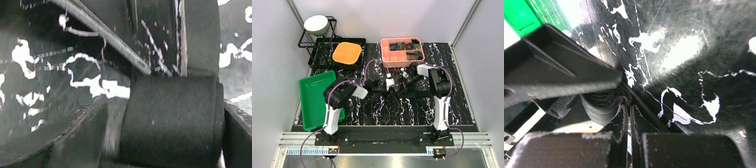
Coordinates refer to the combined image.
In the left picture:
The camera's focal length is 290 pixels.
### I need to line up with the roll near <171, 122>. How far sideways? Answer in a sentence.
The left-right offset of the roll near <171, 122> with respect to the end effector is 5 mm to the right.

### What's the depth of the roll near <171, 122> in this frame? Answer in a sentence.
From the lens, the roll near <171, 122> is about 128 mm away.

